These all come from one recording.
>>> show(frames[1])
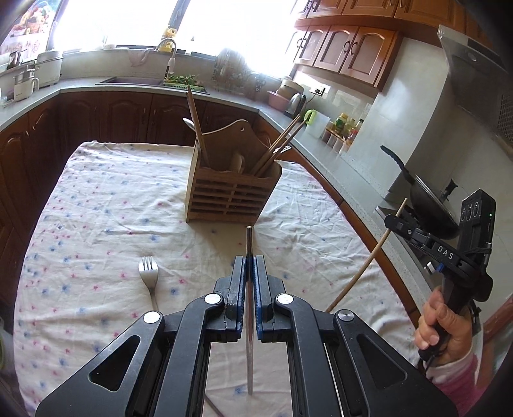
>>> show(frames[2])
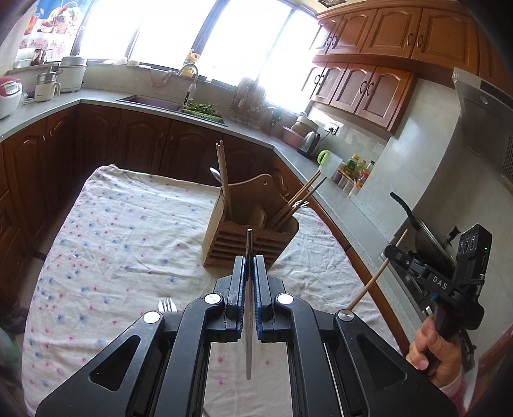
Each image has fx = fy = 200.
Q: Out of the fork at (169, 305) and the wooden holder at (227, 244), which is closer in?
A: The closer one is the fork.
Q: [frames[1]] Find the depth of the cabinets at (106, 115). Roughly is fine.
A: 920 mm.
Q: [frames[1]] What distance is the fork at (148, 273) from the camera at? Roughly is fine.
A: That's 238 mm.
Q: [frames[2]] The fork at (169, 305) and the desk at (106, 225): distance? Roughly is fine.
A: I'd say 210 mm.
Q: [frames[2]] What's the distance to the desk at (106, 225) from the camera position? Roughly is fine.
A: Close to 327 mm.
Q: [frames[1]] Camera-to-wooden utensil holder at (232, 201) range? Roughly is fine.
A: It's about 348 mm away.
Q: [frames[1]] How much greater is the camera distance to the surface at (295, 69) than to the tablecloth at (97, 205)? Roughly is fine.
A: I'd say 1391 mm.
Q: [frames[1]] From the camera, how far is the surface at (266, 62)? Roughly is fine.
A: 1580 mm, roughly.
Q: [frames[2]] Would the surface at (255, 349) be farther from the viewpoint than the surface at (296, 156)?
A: No
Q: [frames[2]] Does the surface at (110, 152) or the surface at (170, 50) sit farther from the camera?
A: The surface at (170, 50) is the farther one.
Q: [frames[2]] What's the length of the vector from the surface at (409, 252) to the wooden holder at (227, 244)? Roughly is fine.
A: That's roughly 727 mm.
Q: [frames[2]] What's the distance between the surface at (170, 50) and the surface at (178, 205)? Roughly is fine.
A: Straight line: 1776 mm.
